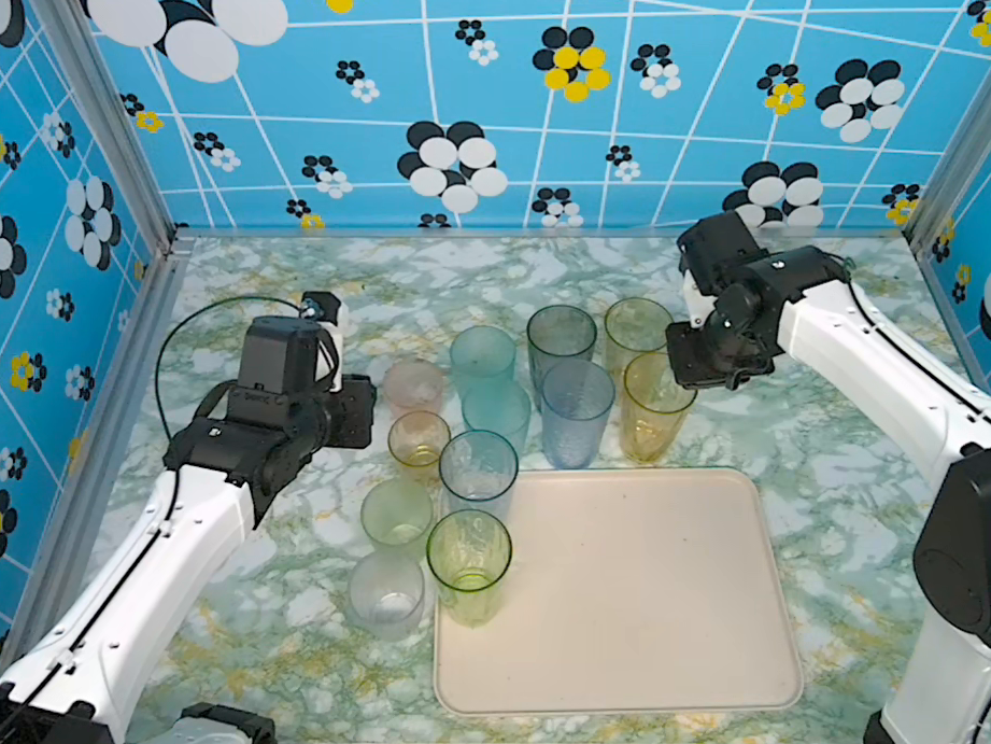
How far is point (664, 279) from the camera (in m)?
1.17
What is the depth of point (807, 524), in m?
0.93
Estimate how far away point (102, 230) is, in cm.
112.1
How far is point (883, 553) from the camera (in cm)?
91.0
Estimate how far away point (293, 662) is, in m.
0.84
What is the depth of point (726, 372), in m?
0.80
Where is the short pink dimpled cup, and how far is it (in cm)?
(411, 384), 101.4 cm
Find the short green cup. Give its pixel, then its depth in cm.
(396, 510), 93.5 cm
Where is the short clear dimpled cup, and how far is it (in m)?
(385, 594), 0.876 m
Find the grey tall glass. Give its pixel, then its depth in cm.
(562, 333), 96.4 cm
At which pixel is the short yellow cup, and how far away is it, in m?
(418, 439), 0.973 m
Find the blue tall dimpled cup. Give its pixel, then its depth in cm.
(574, 391), 94.5 cm
